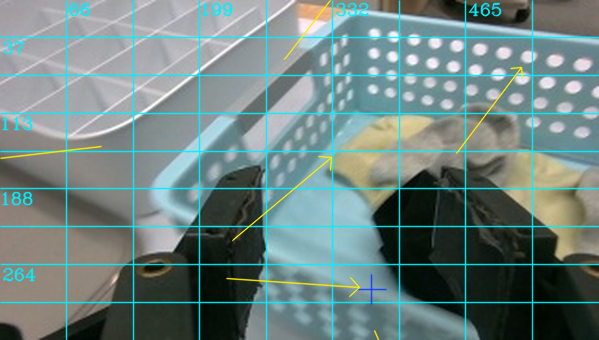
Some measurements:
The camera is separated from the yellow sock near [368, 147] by 282 millimeters.
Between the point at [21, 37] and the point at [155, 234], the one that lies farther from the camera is the point at [21, 37].
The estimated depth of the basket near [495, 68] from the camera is 261 millimeters.
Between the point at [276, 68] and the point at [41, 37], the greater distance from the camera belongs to the point at [41, 37].
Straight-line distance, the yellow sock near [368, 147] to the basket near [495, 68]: 99 millimeters.
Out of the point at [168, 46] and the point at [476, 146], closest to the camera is the point at [476, 146].
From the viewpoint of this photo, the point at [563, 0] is 1746 millimeters away.
